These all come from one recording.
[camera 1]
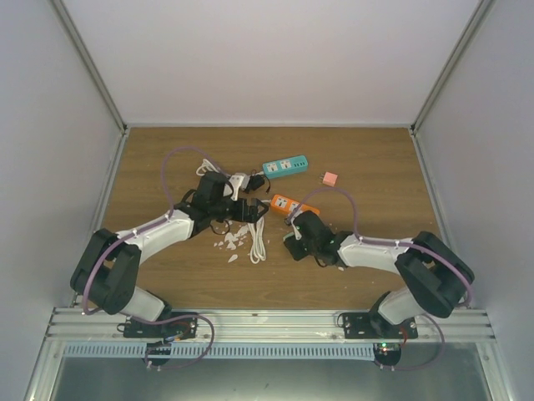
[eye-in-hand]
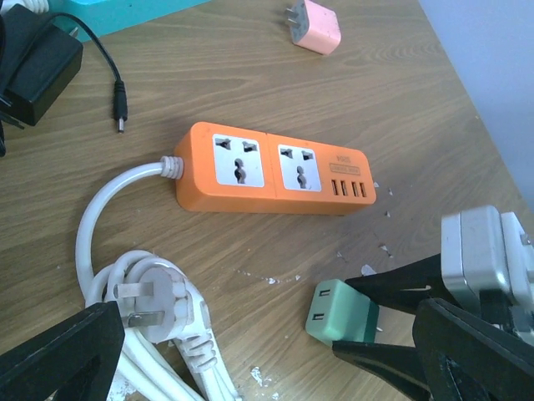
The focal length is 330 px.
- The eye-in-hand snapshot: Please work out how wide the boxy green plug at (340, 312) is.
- Roughly 51mm
